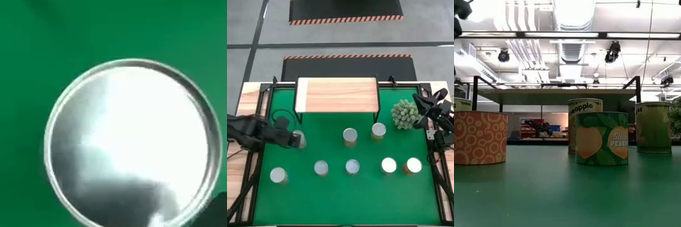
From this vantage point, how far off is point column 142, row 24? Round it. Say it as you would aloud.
twenty-four centimetres
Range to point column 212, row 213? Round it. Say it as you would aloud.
eight centimetres
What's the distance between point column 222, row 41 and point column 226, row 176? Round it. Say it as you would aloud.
nine centimetres
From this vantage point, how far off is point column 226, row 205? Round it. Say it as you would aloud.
nine centimetres
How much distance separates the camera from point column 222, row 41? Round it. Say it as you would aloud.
twenty-five centimetres
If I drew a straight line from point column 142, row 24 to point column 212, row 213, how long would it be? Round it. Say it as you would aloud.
eighteen centimetres
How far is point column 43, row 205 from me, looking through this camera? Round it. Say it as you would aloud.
twenty-two centimetres
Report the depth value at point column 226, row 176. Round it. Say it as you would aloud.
twenty-four centimetres
